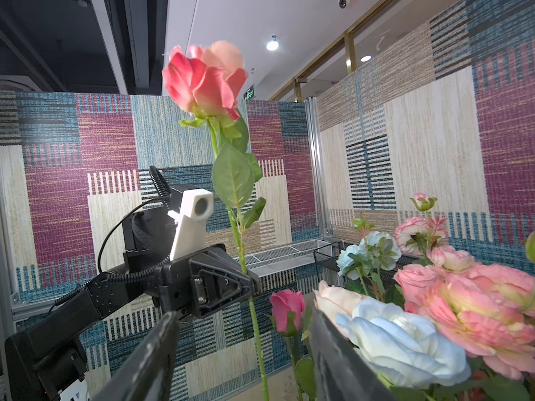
**Going straight to the pink rose at pixel (204, 80) from the pale blue bloom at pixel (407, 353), does the wrist move toward the image's right or left side?
(1) left
(2) right**
1

**From which side of the photo should a sideways-moving cover start so that the pink rose at pixel (204, 80) stays visible longer than the pale blue bloom, right or left?
(1) left
(2) right**
2

